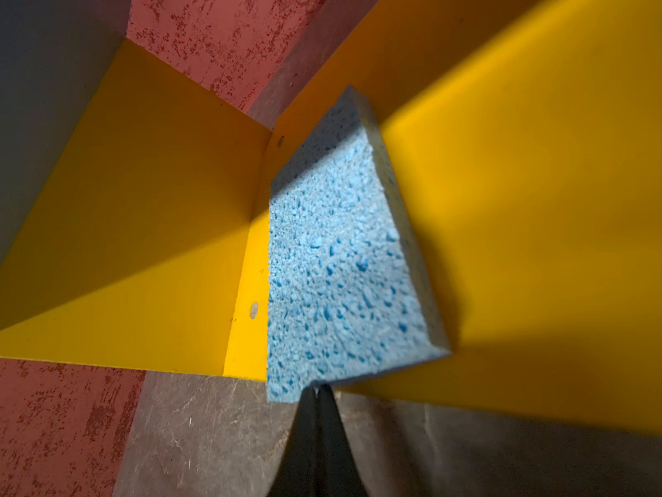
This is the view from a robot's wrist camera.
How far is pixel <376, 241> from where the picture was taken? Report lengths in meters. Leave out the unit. 0.090
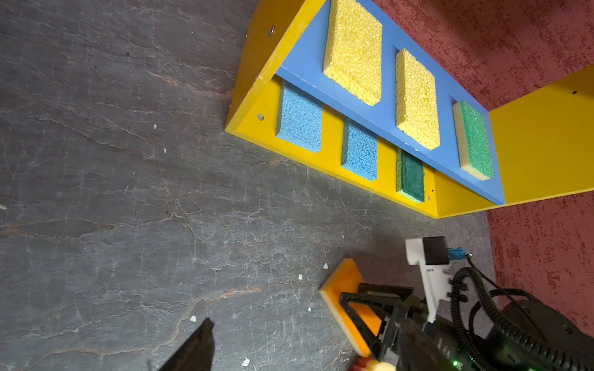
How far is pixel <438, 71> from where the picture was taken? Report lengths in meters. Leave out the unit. 0.435
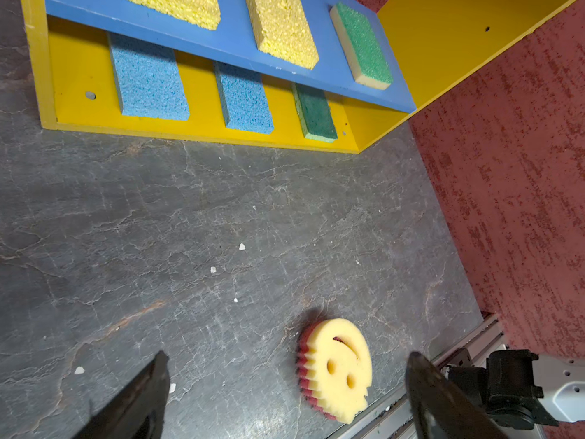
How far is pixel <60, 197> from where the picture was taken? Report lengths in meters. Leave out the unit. 0.264
